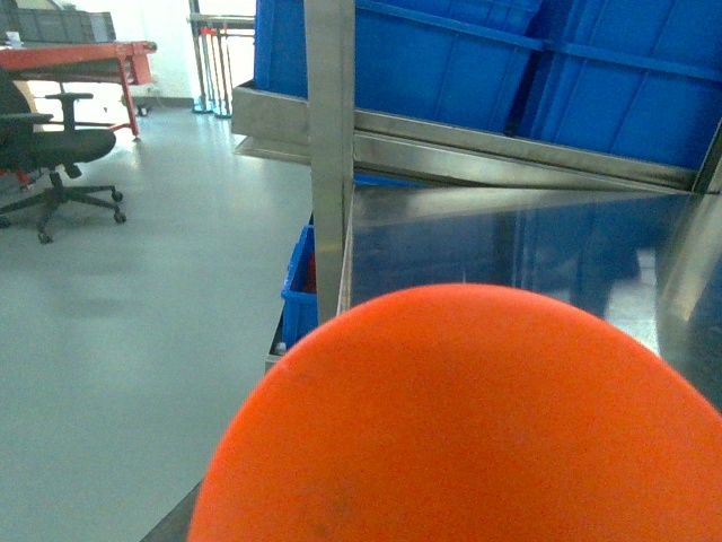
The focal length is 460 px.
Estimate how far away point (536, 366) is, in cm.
6.6
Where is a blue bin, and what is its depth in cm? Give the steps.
Pixel: (621, 104)
Opposite edges: (615, 153), (633, 56)
Span in the image = sqrt((633 - 615)**2 + (153 - 56)**2) = 99 px
Actual span ~ 15.2 cm
Depth = focal length * actual span / span in the image = 460 * 15.2 / 99 = 70.6 cm
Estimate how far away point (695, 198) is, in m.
0.715
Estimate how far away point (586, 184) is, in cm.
74.1
